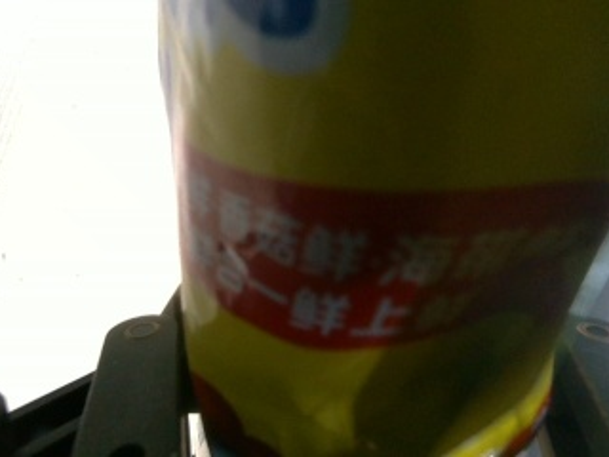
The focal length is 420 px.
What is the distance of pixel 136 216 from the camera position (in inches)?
10.32

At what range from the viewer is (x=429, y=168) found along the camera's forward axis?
0.046m

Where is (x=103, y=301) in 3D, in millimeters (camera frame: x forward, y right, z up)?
(268, -131, -48)

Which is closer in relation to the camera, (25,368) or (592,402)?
(592,402)

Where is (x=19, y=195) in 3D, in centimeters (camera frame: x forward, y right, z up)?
(19.5, -13.5, 1.6)

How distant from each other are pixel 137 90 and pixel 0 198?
0.089 meters

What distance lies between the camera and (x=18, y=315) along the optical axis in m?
0.218

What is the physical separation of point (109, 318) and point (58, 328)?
0.037 meters

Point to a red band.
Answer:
(396,259)

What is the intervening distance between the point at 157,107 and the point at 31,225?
0.094 meters

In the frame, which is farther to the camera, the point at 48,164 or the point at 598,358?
the point at 48,164

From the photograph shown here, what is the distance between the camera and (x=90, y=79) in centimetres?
20.3

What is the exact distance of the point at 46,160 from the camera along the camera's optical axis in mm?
200

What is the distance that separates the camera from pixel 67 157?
207 millimetres

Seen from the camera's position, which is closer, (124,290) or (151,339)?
(151,339)

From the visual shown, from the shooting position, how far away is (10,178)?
0.188m

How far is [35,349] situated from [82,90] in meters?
0.149

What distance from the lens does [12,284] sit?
0.685ft
